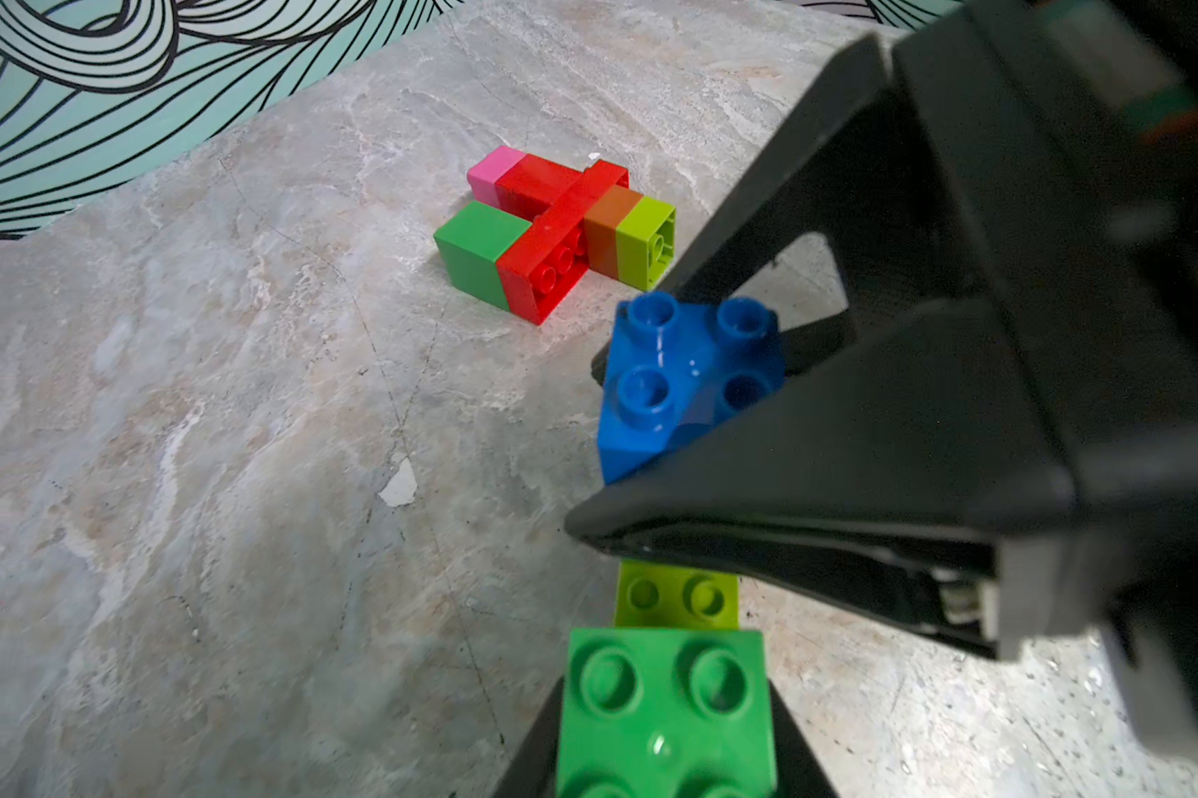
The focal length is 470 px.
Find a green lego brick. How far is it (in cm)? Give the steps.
Position in the image: (664, 759)
Edge pixels: (560, 730), (772, 730)
Size in pixels = 772 - 560 = 212 px
True size ≈ 3.0 cm
Depth = focal length × true size / size in pixels = 470 × 3.0 / 212 = 6.7 cm
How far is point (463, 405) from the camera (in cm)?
21.9
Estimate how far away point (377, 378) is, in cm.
22.7
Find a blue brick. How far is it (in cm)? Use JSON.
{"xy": [678, 354], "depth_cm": 8.4}
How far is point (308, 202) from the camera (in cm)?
29.8
